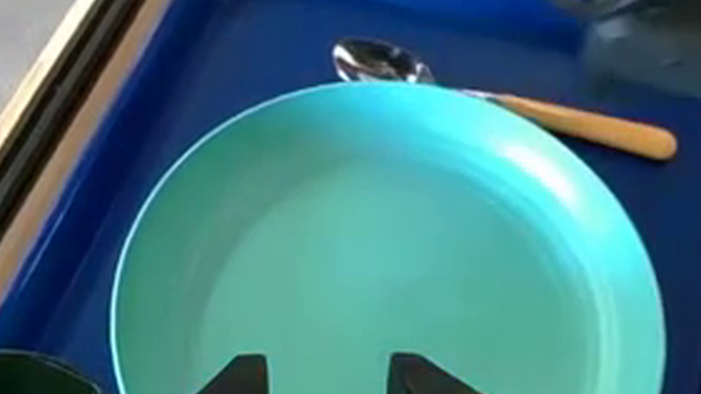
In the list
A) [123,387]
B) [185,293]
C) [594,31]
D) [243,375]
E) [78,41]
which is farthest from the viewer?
[78,41]

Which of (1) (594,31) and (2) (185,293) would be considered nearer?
(1) (594,31)

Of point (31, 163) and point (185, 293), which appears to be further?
point (31, 163)

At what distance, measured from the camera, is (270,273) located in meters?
0.414

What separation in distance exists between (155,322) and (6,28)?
1.493m

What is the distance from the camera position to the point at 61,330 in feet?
1.311

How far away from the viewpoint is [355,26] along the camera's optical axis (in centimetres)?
51.7

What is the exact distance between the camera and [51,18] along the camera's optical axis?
5.504 ft

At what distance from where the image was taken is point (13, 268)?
416 millimetres

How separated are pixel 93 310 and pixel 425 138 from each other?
199mm

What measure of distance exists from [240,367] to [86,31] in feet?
1.429

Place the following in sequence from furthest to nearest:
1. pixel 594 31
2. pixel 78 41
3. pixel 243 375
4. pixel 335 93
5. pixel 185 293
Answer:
pixel 78 41 → pixel 335 93 → pixel 185 293 → pixel 594 31 → pixel 243 375

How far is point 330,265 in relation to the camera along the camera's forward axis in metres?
0.419

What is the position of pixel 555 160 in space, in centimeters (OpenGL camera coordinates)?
(10.1, 1.7, -42.2)

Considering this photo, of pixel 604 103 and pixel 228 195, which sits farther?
pixel 604 103

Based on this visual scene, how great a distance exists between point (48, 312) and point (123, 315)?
0.058 meters

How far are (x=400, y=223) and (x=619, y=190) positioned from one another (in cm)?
12.4

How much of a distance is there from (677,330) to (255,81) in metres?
0.269

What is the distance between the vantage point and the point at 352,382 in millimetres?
384

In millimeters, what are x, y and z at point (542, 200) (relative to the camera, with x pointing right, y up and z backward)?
(97, -3, -429)

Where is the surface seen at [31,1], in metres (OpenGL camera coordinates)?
(-0.690, 0.422, -1.705)

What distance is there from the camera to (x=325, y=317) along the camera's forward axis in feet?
1.322

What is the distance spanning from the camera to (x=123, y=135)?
1.475ft
